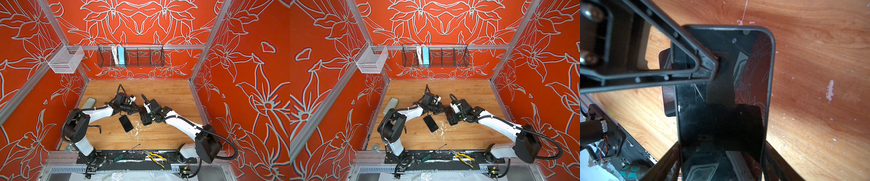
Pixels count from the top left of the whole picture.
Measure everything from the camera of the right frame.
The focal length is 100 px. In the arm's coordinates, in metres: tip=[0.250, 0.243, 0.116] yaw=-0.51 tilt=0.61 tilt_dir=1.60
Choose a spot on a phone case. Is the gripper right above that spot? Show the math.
Phone case: at (721, 117)
Going straight down, the gripper lands at: (722, 146)
Offset right in the picture ≈ 0.004 m
Offset up in the picture ≈ 0.027 m
Picture right, in the arm's axes = (cos(yaw), sin(yaw)) = (cos(-0.51), sin(-0.51)) = (0.873, -0.488)
Picture up, in the arm's axes = (-sin(yaw), cos(yaw)) = (0.488, 0.873)
Move = offset right * picture right + offset up * picture up = 0.004 * (0.873, -0.488) + 0.027 * (0.488, 0.873) = (0.017, 0.022) m
Target = tip + move = (0.250, 0.243) + (0.017, 0.022) = (0.267, 0.265) m
Distance to move = sqrt(0.017^2 + 0.022^2) = 0.028 m
Lined up (within 0.02 m)? 0.028 >= 0.02, so no
